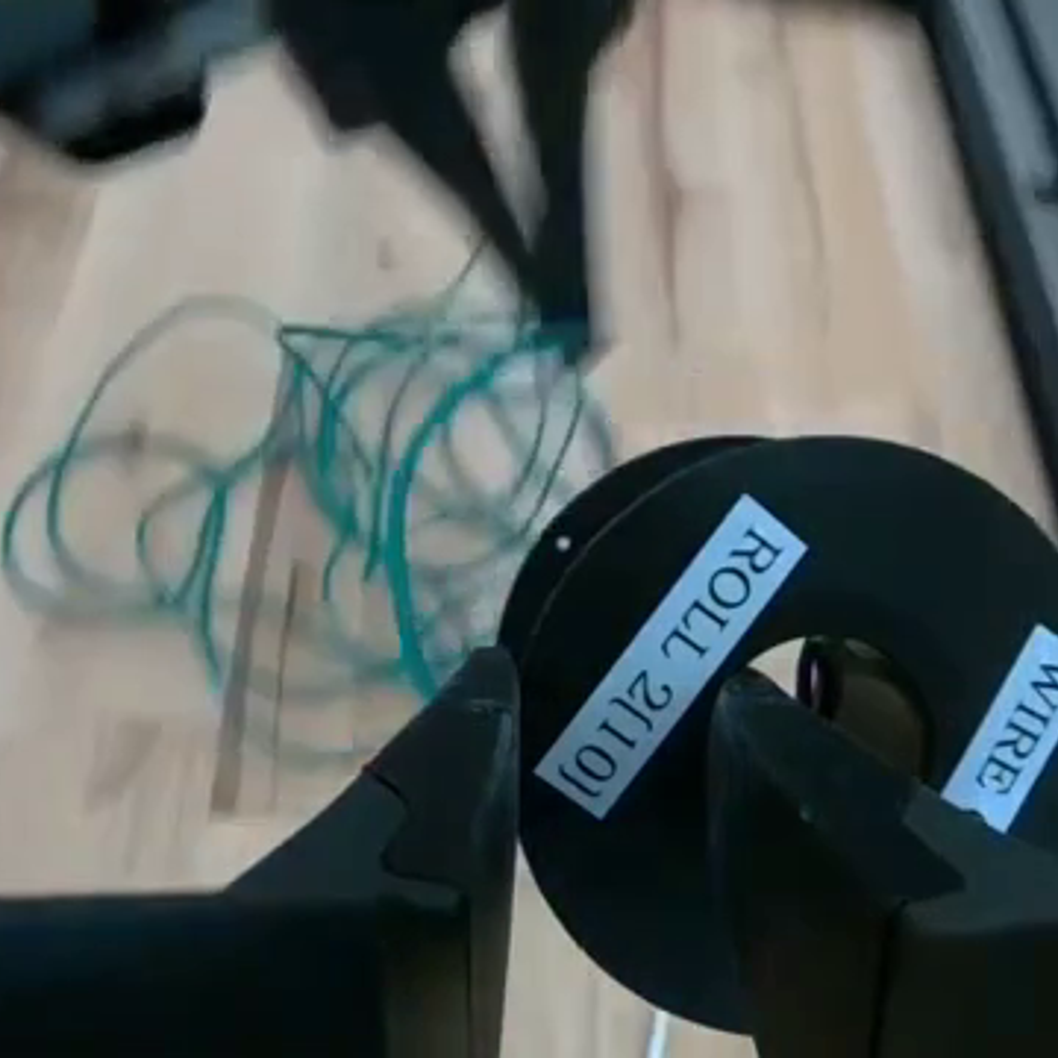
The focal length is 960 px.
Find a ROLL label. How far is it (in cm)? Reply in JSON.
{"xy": [747, 556], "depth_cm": 10.6}
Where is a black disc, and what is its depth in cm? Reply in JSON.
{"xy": [933, 577], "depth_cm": 11.0}
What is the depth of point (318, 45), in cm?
15.9
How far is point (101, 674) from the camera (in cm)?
32.8
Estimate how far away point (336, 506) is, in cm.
37.5
